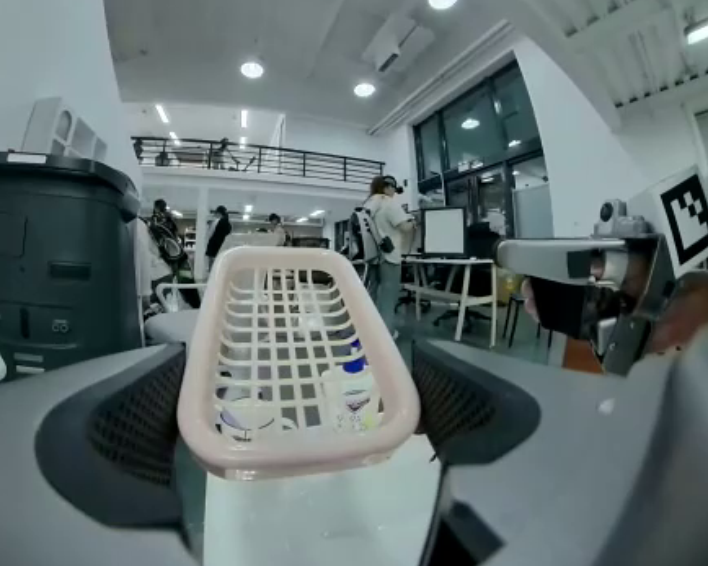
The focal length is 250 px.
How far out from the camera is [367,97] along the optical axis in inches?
220.75

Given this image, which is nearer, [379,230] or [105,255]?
[105,255]

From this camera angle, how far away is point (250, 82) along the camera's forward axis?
14.216 ft

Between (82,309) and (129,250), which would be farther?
(129,250)

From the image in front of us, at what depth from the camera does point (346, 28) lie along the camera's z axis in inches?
134.16

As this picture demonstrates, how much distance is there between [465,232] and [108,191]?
2.338 m

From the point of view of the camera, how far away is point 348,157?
626.1cm

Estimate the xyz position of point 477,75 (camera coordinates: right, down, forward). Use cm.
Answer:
(274.7, -392.2, 377.3)

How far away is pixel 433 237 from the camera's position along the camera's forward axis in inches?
86.90

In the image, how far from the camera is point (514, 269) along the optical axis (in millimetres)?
197

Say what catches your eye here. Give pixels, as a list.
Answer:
- basket [299, 354]

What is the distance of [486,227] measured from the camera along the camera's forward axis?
2.638 m

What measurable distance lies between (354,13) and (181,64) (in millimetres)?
4094

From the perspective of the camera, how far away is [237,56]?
11.619 feet

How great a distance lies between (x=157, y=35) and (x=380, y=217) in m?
5.907

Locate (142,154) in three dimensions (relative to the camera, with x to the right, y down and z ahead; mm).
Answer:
(-5055, -2976, 3965)

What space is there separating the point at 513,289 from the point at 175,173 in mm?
6816

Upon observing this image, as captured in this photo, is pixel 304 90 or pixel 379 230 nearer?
pixel 379 230
